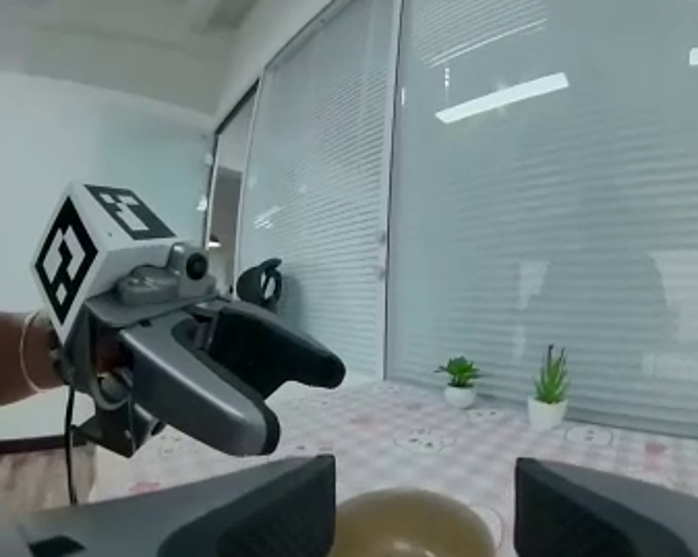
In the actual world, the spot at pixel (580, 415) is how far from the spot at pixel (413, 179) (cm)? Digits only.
67.2
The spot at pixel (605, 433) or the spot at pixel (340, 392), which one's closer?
spot at pixel (605, 433)
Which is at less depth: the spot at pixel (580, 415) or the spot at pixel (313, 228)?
spot at pixel (580, 415)
